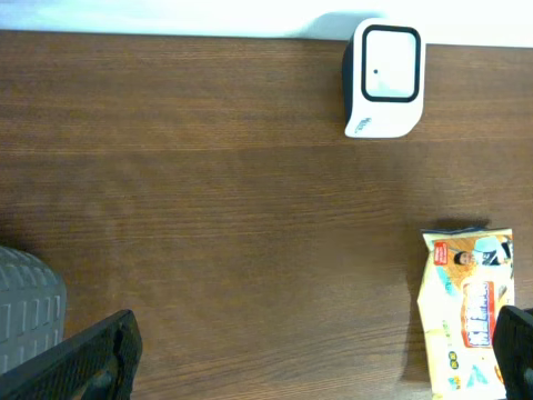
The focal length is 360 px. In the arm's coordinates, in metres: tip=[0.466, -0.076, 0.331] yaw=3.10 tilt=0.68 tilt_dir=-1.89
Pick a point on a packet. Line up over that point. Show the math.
Packet: pixel (465, 323)
Spot straight below the gripper: (257, 284)
Offset right in the picture ≈ 0.256 m
Offset up in the picture ≈ -0.047 m
Picture right, in the arm's axes = (cos(yaw), sin(yaw)) = (cos(3.10), sin(3.10)) = (-0.999, 0.042)
Picture up, in the arm's axes = (-sin(yaw), cos(yaw)) = (-0.042, -0.999)
Move = offset right × picture right + offset up × picture up = 0.256 × (-0.999, 0.042) + (-0.047) × (-0.042, -0.999) = (-0.254, 0.058) m
Target = tip + move = (0.466, -0.076) + (-0.254, 0.058) = (0.212, -0.018) m
Length of the move = √((-0.254)² + 0.058²) = 0.261 m
Already lined up (within 0.02 m)? 0.261 ≥ 0.02, so no
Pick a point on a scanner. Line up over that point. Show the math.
Scanner: pixel (384, 76)
Spot straight below the gripper: (257, 284)
Offset right in the picture ≈ 0.133 m
Offset up in the picture ≈ 0.240 m
Picture right, in the arm's axes = (cos(yaw), sin(yaw)) = (cos(3.10), sin(3.10)) = (-0.999, 0.042)
Picture up, in the arm's axes = (-sin(yaw), cos(yaw)) = (-0.042, -0.999)
Move = offset right × picture right + offset up × picture up = 0.133 × (-0.999, 0.042) + 0.240 × (-0.042, -0.999) = (-0.143, -0.234) m
Target = tip + move = (0.466, -0.076) + (-0.143, -0.234) = (0.323, -0.310) m
Length of the move = √((-0.143)² + (-0.234)²) = 0.274 m
Already lined up (within 0.02 m)? 0.274 ≥ 0.02, so no
